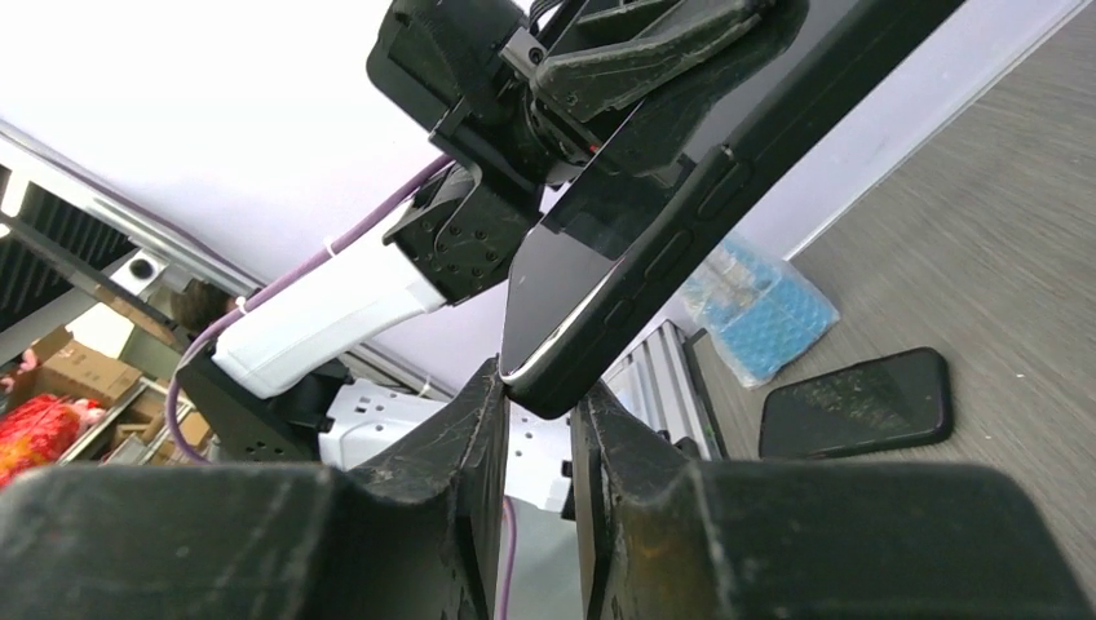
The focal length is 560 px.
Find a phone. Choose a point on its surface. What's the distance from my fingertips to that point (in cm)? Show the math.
Where the fingertips would meet: pixel (539, 375), depth ≈ 14.9 cm
Phone: pixel (873, 407), depth ≈ 41.7 cm
Ahead = object depth − fingertip depth = 41.7 − 14.9 = 26.8 cm
Right of the fingertips ≈ 24.5 cm
Down from the fingertips ≈ 5.5 cm
Distance = √(ahead² + right² + down²) = √(26.8² + 24.5² + 5.5²) = 36.7 cm
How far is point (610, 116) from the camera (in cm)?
17.1
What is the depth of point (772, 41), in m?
0.105
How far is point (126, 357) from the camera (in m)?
3.581
